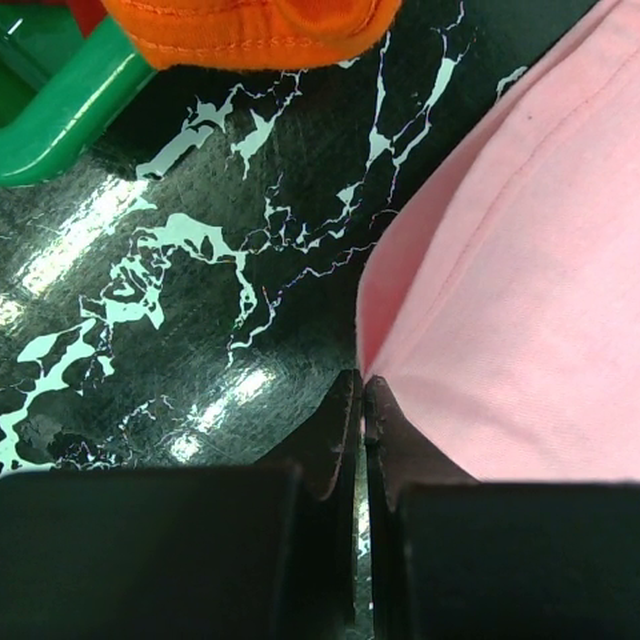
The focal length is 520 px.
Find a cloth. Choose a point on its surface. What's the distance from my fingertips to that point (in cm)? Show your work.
Where the fingertips would meet: at (364, 392), depth ≈ 14.9 cm
Cloth: at (226, 34), depth ≈ 10.6 cm
Forward = object depth - fingertip depth = 10.6 - 14.9 = -4.3 cm
Right of the fingertips ≈ -2.8 cm
Down from the fingertips ≈ -7.9 cm
Straight-line distance = √(forward² + right² + down²) = √((-4.3)² + (-2.8)² + (-7.9)²) = 9.4 cm
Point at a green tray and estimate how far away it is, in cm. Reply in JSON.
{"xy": [39, 112], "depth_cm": 10.9}
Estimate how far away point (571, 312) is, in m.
0.210
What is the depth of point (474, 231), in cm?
19.5
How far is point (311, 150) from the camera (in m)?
0.178
